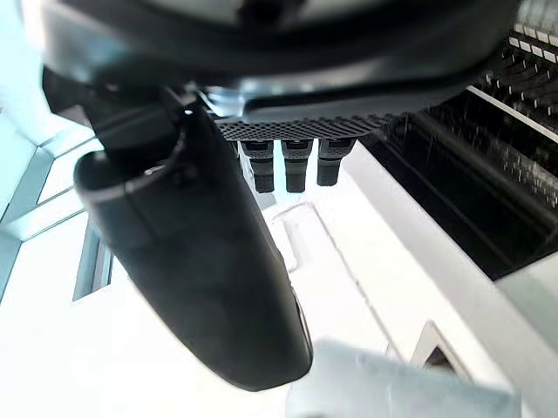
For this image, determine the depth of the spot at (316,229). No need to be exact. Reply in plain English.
Relative to the camera, the spot at (316,229) sits at a depth of 96 cm.
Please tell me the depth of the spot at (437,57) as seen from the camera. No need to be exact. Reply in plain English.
Seen from the camera, the spot at (437,57) lies at a depth of 5 cm.
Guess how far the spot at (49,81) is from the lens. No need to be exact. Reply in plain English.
The spot at (49,81) appears at a camera distance of 5 cm.
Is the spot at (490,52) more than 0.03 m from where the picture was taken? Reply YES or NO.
YES.
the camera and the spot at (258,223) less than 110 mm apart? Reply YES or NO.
YES.
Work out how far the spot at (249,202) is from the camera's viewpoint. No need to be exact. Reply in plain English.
In camera coordinates, the spot at (249,202) has a depth of 6 cm.
